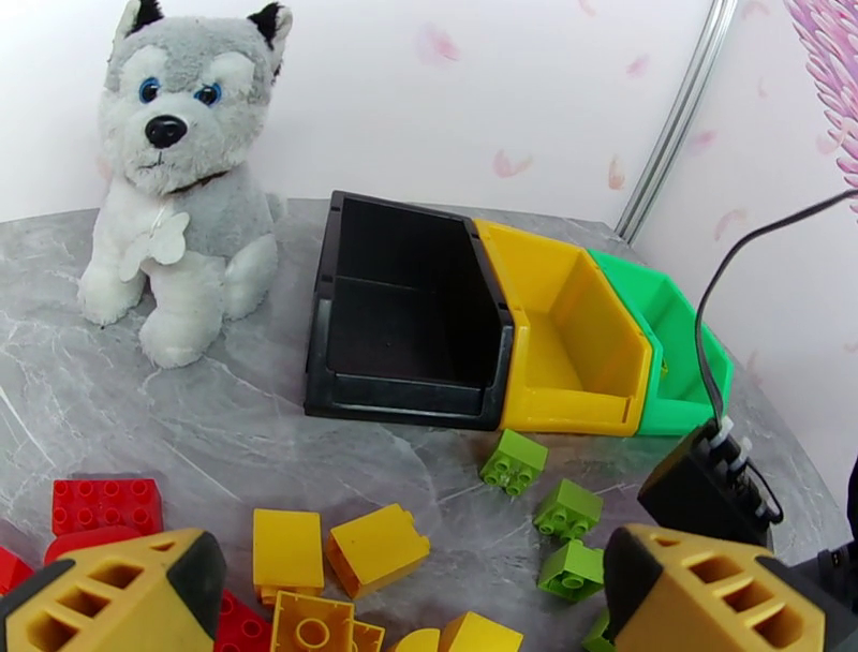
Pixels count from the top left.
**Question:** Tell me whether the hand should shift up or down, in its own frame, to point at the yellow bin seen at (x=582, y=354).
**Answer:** Move down.

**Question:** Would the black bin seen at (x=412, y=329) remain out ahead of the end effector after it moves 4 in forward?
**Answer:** yes

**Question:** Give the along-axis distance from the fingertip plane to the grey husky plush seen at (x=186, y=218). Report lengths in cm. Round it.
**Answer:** Looks like 17 cm.

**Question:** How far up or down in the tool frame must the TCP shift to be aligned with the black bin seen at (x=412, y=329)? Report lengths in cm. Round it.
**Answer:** Move the gripper 8 cm down.

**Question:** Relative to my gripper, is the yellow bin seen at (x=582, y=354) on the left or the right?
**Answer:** Going by the photo, right.

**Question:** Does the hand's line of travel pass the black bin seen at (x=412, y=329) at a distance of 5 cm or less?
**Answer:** no

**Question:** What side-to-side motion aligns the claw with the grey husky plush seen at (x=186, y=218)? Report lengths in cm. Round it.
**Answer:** It comes to 13 cm left.

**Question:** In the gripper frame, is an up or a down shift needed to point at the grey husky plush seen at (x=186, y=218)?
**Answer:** The gripper should go up.

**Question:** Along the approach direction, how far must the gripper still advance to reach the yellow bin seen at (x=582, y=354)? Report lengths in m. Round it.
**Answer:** 0.27 m forward.

